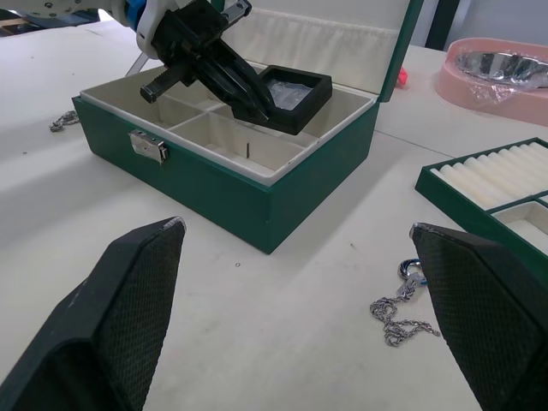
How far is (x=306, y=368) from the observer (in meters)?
0.178

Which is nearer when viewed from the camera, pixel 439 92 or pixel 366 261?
pixel 366 261

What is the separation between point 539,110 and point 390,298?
36.5 centimetres

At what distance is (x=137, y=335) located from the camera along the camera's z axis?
0.068 metres

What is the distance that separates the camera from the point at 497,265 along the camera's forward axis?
0.069m

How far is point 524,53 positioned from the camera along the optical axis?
0.497 metres

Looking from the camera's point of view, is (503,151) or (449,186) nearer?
(449,186)

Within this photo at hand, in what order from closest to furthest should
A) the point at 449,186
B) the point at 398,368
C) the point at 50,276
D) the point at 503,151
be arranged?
1. the point at 398,368
2. the point at 50,276
3. the point at 449,186
4. the point at 503,151

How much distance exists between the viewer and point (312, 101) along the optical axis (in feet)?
0.963

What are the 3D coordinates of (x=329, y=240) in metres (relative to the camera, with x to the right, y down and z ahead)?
(0.043, 0.025, 0.253)

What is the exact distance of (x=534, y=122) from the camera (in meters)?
0.413

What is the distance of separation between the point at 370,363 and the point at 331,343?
0.074 ft

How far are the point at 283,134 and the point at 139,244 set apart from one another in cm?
27.9

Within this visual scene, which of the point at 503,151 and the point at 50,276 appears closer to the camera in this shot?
the point at 50,276

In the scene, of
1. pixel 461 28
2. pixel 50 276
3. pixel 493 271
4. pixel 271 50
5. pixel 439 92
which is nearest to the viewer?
pixel 493 271

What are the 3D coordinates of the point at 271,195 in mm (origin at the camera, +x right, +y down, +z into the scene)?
(0, -7, 211)

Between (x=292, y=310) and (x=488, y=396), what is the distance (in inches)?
5.63

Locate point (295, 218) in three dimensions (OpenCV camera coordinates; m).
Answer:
(0.018, 0.009, 0.253)

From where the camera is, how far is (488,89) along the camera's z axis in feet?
1.382

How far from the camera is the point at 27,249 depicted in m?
0.238

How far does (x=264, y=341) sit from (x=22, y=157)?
0.310m

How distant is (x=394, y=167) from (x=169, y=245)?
0.943 ft

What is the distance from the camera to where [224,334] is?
19.2 centimetres
